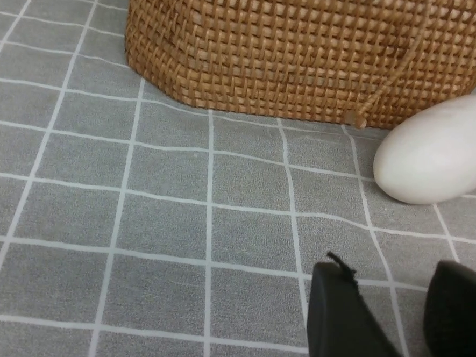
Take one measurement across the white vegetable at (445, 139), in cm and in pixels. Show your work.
Real span ~ 5.4 cm
Endpoints: (430, 108), (469, 190)
Span in the image = sqrt((469 - 430)**2 + (190 - 108)**2) = 91 px
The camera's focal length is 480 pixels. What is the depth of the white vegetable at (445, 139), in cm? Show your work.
Depth = focal length * real span / span in the image = 480 * 5.4 / 91 = 28.5 cm
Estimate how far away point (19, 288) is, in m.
0.215
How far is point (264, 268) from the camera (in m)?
0.249
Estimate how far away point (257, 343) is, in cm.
22.0
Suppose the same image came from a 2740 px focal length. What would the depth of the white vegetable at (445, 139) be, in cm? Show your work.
Depth = focal length * real span / span in the image = 2740 * 5.4 / 91 = 162.6 cm
